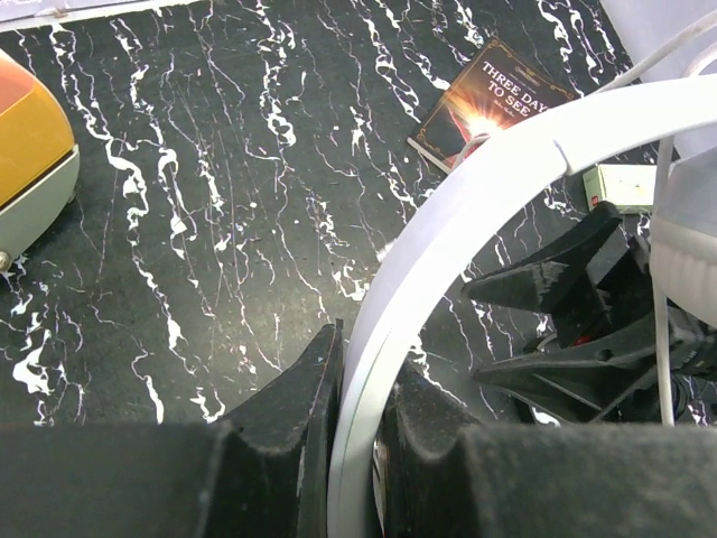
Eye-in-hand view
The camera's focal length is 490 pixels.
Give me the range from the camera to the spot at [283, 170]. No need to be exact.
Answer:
54 cm.
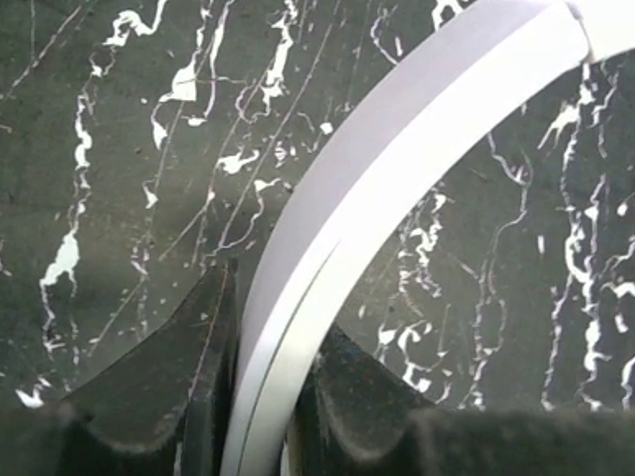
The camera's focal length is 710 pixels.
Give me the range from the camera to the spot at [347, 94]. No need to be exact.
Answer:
39 cm.
